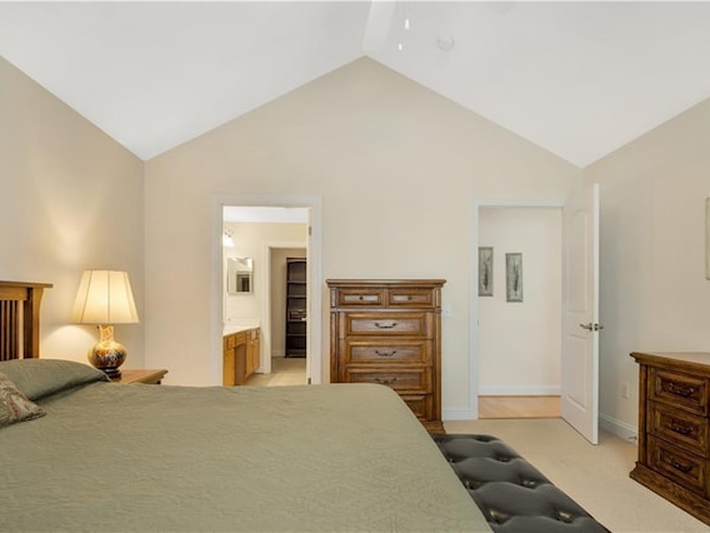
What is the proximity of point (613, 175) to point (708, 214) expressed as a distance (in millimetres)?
1028

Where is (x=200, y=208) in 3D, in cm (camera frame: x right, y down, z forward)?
(-143, -54, 387)

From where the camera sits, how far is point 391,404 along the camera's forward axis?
1.67 metres

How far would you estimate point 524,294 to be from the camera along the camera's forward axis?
4.99 m

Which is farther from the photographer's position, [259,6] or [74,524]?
[259,6]

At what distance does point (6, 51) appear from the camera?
218 centimetres

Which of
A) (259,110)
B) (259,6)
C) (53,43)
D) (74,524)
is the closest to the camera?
(74,524)

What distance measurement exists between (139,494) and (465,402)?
340 cm

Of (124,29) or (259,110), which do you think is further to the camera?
(259,110)

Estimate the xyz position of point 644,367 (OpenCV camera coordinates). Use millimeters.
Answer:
(1802, 627, 2605)

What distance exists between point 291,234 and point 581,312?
4.53 meters

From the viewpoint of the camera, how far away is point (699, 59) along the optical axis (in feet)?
7.97

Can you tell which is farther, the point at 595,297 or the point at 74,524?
the point at 595,297

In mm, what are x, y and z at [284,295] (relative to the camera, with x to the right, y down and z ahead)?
(-1419, 592, 8414)

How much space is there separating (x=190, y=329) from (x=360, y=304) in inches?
65.4

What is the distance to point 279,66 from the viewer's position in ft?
11.3

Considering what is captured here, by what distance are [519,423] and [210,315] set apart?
2975 millimetres

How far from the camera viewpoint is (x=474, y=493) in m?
1.42

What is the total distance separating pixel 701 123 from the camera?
271 cm

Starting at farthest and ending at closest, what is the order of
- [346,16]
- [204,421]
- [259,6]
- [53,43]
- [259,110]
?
[259,110] → [346,16] → [259,6] → [53,43] → [204,421]

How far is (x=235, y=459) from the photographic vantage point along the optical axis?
106cm

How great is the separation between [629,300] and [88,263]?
13.5ft

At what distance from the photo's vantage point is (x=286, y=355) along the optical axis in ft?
27.2
